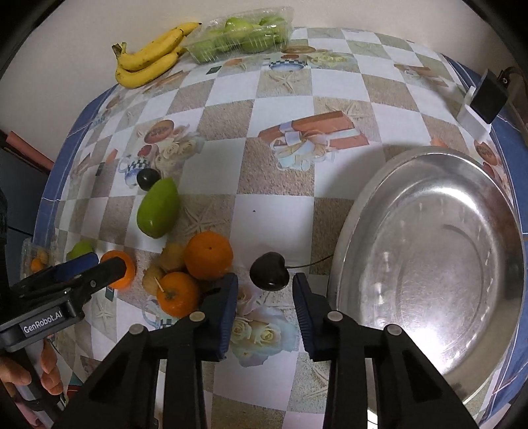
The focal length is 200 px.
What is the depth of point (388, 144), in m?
0.157
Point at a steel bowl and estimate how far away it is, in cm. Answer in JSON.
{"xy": [429, 264], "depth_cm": 12.5}
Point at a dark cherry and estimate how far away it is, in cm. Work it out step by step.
Position in the image: (269, 270)
Opposite edges: (255, 259), (286, 285)
Size in the image = √((286 − 255)² + (285 − 259)²) = 40 px
Real size ≈ 2.8 cm
Depth = focal length × real size ÷ size in the image = 200 × 2.8 ÷ 40 = 14.0 cm
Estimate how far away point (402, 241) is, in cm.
13.5
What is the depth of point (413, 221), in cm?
13.5
